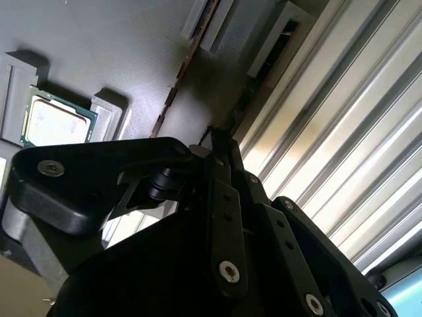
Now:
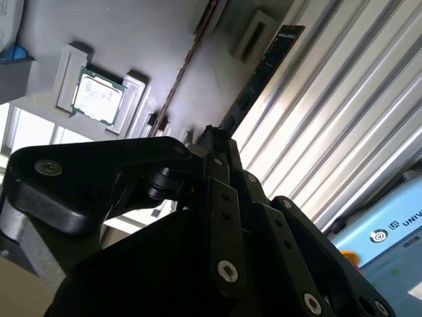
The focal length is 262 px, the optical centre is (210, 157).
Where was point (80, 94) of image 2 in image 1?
[31, 123]
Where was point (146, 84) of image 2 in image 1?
[124, 109]
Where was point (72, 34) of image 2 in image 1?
[15, 38]
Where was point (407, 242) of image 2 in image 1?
out of view
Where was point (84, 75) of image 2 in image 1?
[34, 98]
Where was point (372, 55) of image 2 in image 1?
out of view
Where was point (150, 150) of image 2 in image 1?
on the gripper
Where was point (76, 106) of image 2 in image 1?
[27, 139]
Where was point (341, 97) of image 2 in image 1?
[391, 123]
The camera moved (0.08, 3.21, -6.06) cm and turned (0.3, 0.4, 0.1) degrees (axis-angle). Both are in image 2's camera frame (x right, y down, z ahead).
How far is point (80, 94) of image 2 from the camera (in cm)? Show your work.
Same point in image 1: (31, 123)
Lens distortion: small
With the camera's turn undone = (31, 123) rotated by (-0.3, -0.4, -0.1) degrees = (28, 125)
Shift in x = 28 - 80 = -52 px
Pixels from centre = 28 - 210 = -182 px
Depth = (focal length × move right - pixels from centre × move ahead) / shift = (262 × 0.08 - (-182) × (-6.06)) / (-52) = (20.96 - 1102.92) / (-52) = -1081.96 / (-52) = 20.8 cm
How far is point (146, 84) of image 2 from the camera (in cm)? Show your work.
Same point in image 1: (124, 109)
Lens distortion: small
With the camera's turn undone = (124, 109) rotated by (-0.3, -0.4, -0.1) degrees = (122, 110)
Shift in y = 110 - 84 = 26 px
Pixels from centre = 110 - 157 = -47 px
Depth = (focal length × move down - pixels from centre × move ahead) / shift = (262 × 3.21 - (-47) × (-6.06)) / 26 = (841.02 - 284.82) / 26 = 556.2 / 26 = 21.4 cm
